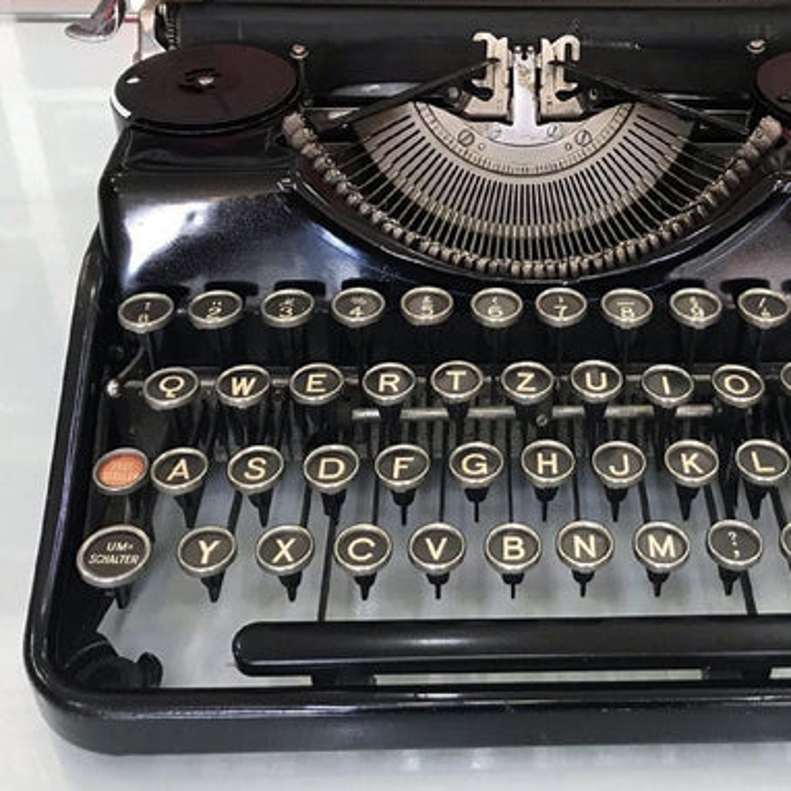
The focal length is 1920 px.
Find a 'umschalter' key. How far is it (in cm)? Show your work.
Pixel: (114, 560)
Endpoints: (94, 587), (137, 526)
Apparent size = sqrt((137 - 94)**2 + (587 - 526)**2) = 75 px
True size ~ 2.1 cm
Depth = focal length * true size / apparent size = 1920 * 2.1 / 75 = 53.8 cm
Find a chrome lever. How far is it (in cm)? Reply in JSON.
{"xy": [108, 5], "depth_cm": 66.7}
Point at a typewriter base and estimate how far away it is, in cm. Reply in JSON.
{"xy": [506, 705], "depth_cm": 53.8}
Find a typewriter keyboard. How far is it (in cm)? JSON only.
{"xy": [531, 479], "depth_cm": 56.9}
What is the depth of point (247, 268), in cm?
60.0
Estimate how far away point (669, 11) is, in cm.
65.5
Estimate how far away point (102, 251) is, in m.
0.603
